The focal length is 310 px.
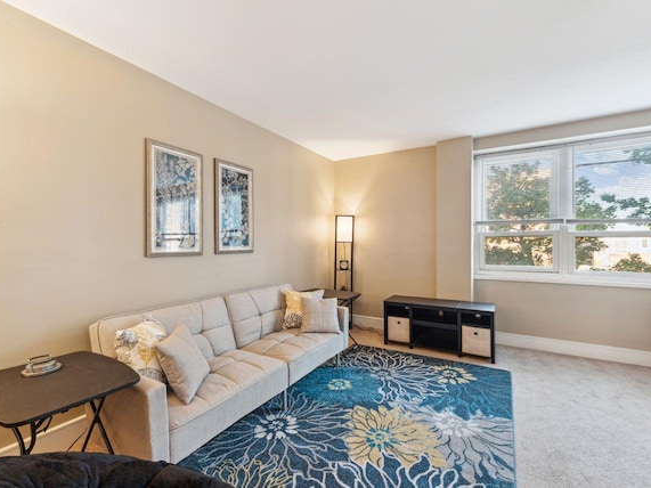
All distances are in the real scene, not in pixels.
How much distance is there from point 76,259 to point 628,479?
360cm

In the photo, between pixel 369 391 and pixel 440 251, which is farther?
pixel 440 251

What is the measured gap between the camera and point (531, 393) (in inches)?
105

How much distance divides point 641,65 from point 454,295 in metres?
2.76

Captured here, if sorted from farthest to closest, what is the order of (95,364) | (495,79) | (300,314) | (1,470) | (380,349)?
(380,349)
(300,314)
(495,79)
(95,364)
(1,470)

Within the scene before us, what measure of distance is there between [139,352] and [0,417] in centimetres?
70

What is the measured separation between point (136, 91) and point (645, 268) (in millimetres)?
5226

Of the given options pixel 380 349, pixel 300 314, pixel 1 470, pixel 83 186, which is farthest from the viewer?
pixel 380 349

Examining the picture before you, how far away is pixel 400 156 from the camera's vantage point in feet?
14.8

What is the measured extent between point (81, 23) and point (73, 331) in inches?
77.3

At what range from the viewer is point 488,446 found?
78.5 inches

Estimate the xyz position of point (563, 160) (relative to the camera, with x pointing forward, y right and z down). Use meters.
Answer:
(3.65, 2.86, -1.00)

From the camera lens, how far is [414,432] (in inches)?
84.7

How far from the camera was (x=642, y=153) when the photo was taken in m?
3.30

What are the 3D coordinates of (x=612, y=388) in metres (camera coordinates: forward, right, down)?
(2.73, 2.60, 1.30)

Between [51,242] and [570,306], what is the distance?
4869 millimetres

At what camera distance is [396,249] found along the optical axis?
15.1ft

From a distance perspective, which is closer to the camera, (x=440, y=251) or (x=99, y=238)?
(x=99, y=238)

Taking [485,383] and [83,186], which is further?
[485,383]

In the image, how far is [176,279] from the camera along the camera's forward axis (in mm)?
2716

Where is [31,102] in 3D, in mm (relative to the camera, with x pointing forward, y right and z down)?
(1936, -1776, -858)

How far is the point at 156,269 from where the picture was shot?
2572 millimetres

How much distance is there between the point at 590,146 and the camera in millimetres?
3525
